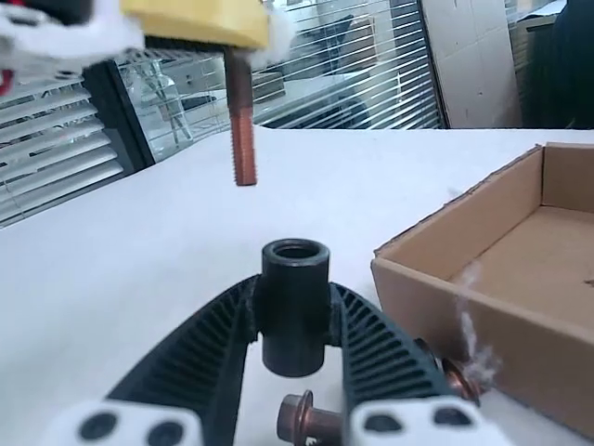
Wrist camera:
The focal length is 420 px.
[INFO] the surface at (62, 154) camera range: 655 millimeters
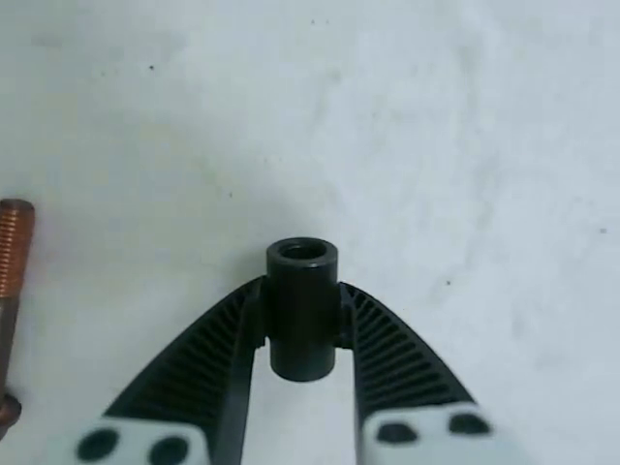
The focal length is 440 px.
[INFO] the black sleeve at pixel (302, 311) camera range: 115 millimeters
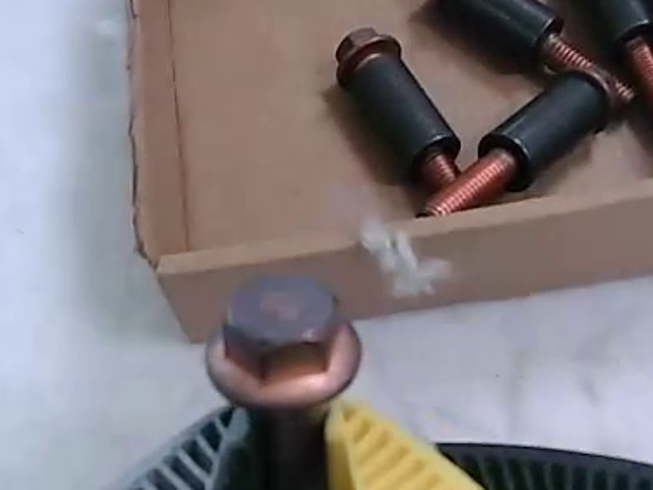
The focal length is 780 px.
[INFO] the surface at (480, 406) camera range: 214 millimeters
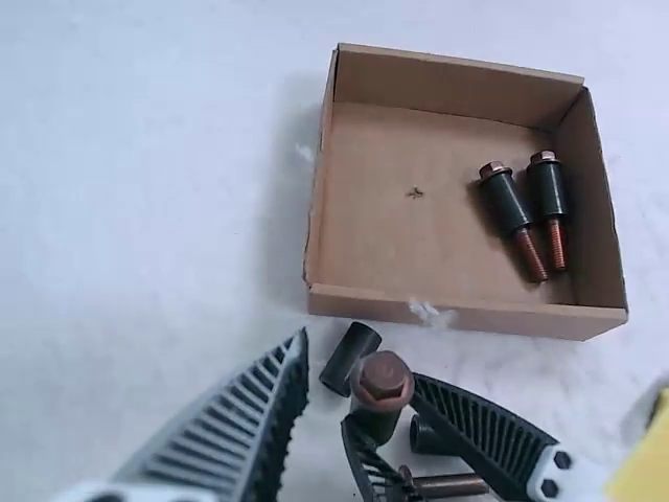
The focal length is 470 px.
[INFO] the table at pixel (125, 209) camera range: 278 millimeters
